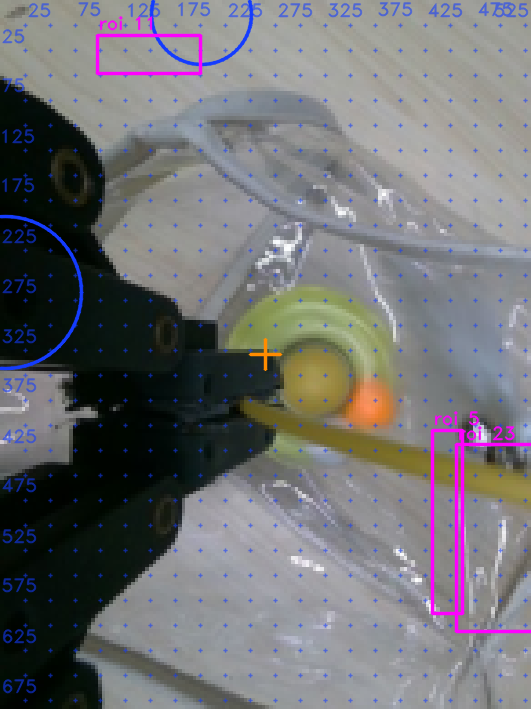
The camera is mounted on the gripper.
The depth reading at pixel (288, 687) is 0.28 m.
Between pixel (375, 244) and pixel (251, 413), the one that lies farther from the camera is pixel (375, 244).
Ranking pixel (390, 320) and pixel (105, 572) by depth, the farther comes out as pixel (390, 320).
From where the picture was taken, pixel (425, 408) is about 0.29 m away.
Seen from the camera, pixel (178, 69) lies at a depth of 0.30 m.
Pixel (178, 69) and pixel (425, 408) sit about 0.26 m from each other.
